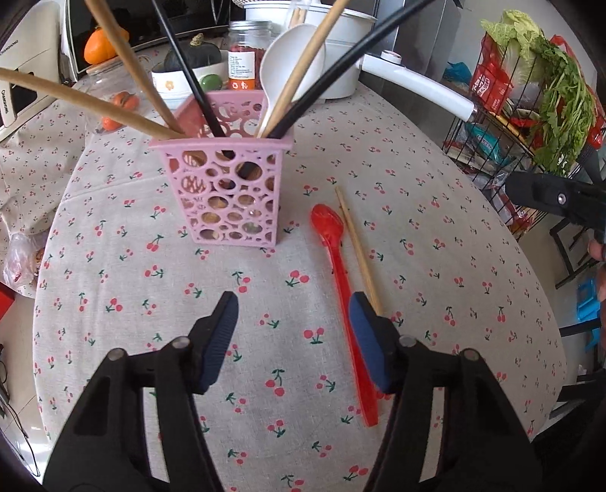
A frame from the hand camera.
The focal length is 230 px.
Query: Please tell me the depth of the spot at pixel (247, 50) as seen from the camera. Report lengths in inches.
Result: 8.8
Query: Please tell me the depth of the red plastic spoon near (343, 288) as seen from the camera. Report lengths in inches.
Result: 6.6
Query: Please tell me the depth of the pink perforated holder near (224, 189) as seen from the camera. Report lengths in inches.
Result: 5.2
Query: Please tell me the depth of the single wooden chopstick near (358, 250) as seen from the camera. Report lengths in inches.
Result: 7.3
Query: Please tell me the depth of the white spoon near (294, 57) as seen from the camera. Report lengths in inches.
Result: 4.1
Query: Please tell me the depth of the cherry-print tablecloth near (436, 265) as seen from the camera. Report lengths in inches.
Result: 7.4
